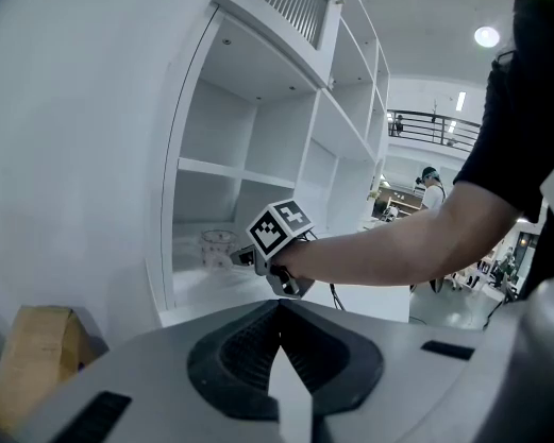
Question: camera distance: pixel [297, 361] less than pixel [221, 196]?
Answer: Yes.

Question: How far into the scene is pixel [404, 96], counting from the camera?
Answer: 292.0 cm.

Question: Is the separation between pixel [365, 96] and the camera under 32 cm?
Answer: No.

Question: Which sits further from the lens, pixel [325, 302] or pixel [362, 104]?
Answer: Pixel [362, 104].

Question: Report the point-to-point distance between pixel [365, 96] and pixel [325, 302].
Answer: 84.3 cm.

Question: Please report the distance between the lens and pixel [312, 153].
Answer: 77.7 cm.

